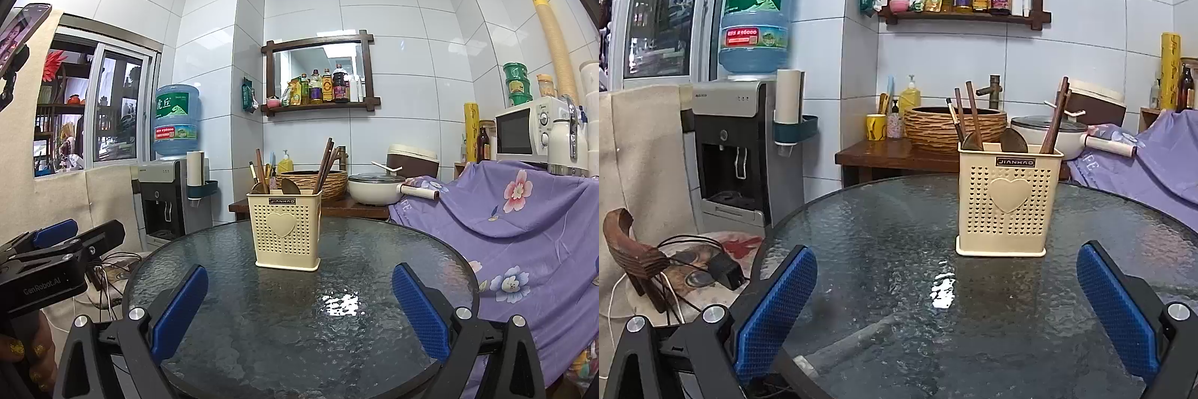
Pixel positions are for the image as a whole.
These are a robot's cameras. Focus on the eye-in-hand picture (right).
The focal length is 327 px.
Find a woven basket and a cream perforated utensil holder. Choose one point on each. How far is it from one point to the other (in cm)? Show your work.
Woven basket: pixel (929, 131), depth: about 108.9 cm
Cream perforated utensil holder: pixel (1008, 199), depth: about 43.4 cm
Difference in the image plane: about 19.5 cm
Depth difference = 108.9 - 43.4 = 65.5 cm
Straight-line distance = sqrt(difference in the image plane^2 + depth difference^2) = sqrt(19.5^2 + 65.5^2) = 68.3 cm
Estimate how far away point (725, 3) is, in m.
0.836
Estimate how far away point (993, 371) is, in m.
0.239
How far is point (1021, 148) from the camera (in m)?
0.460
